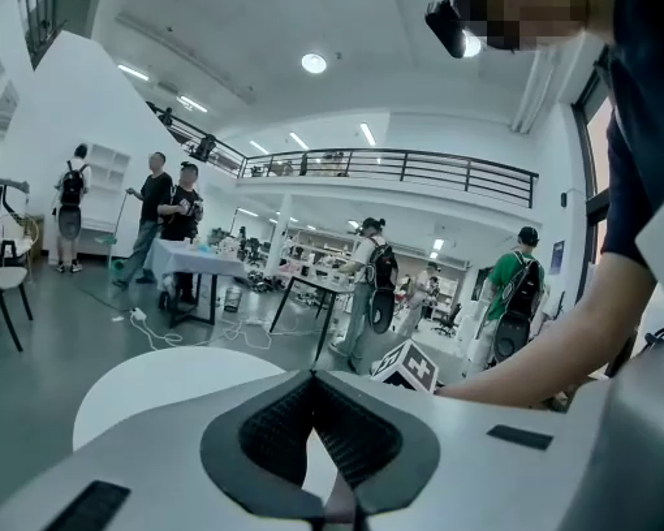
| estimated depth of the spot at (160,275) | 1332 millimetres |
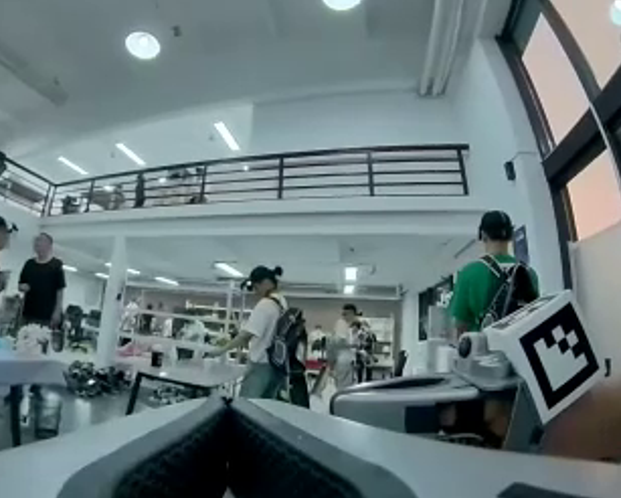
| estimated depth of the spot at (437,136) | 5369 millimetres |
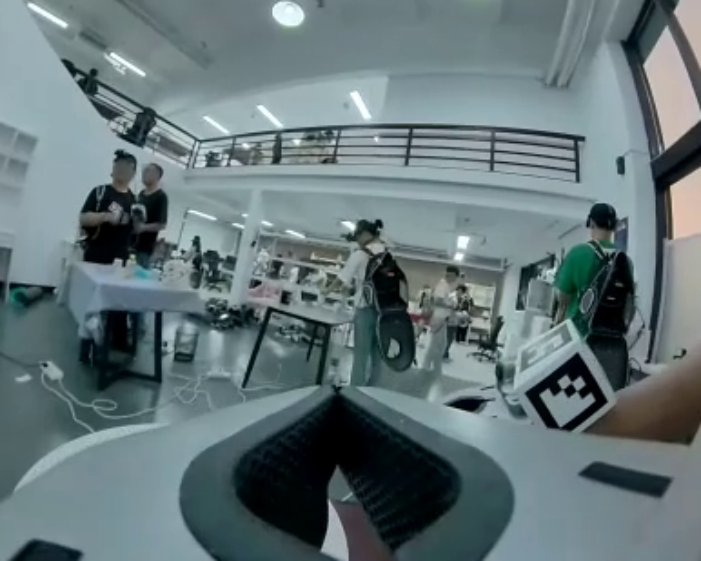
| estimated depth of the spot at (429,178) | 4436 millimetres |
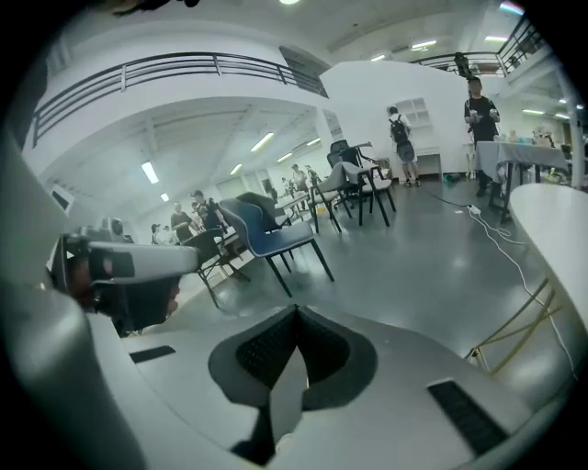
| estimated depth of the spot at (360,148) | 2709 millimetres |
